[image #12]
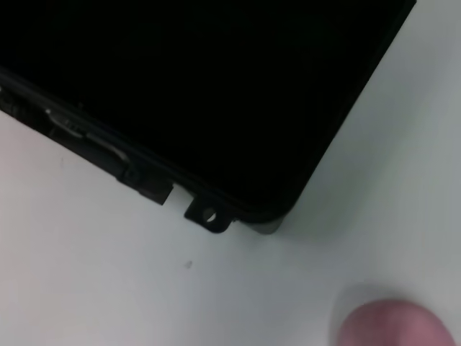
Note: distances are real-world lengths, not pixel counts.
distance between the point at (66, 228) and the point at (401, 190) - 21.5 cm
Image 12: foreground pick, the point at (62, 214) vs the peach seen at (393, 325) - the peach seen at (393, 325)
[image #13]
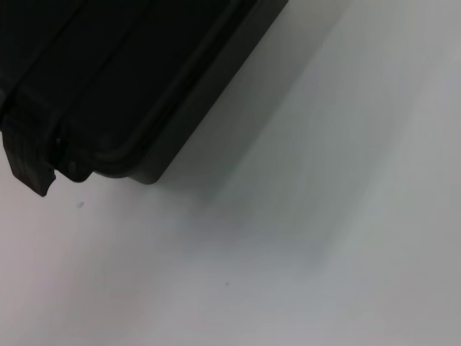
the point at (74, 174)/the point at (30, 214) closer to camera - the point at (74, 174)
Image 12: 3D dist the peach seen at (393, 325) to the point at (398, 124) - 12.3 cm
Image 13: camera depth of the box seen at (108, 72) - 22.0 cm
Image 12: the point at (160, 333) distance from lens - 27.2 cm
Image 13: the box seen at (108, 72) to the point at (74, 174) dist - 5.6 cm
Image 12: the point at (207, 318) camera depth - 27.2 cm
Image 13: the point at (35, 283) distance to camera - 32.1 cm
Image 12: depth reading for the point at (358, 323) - 25.1 cm
